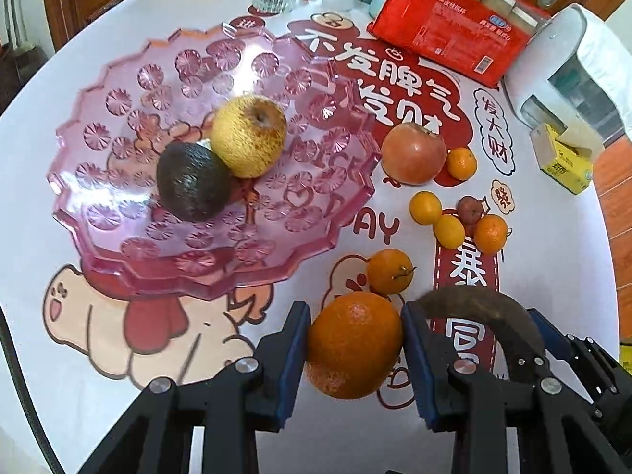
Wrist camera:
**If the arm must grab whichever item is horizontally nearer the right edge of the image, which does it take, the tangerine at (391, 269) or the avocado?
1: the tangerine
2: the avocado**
1: the tangerine

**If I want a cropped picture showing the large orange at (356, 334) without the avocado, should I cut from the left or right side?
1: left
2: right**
1: left

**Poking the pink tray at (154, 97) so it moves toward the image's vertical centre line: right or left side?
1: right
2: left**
2: left

